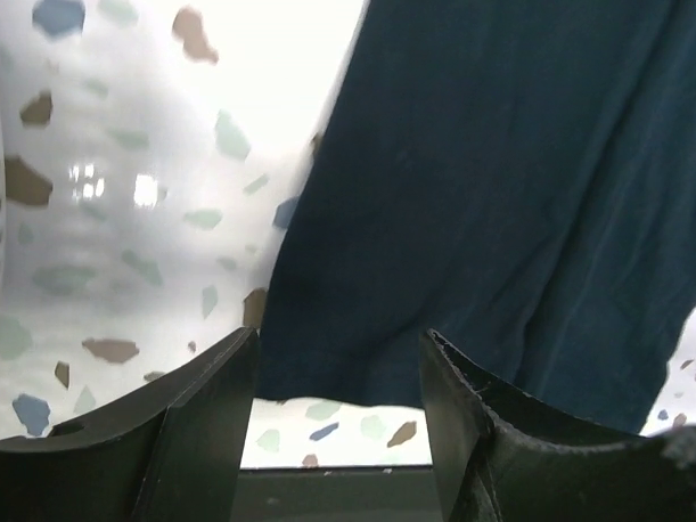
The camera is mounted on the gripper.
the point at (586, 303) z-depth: 0.237m
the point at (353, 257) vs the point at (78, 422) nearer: the point at (78, 422)
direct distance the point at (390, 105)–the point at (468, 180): 0.049m
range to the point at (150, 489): 0.072m
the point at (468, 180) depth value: 0.196m
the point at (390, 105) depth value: 0.178m
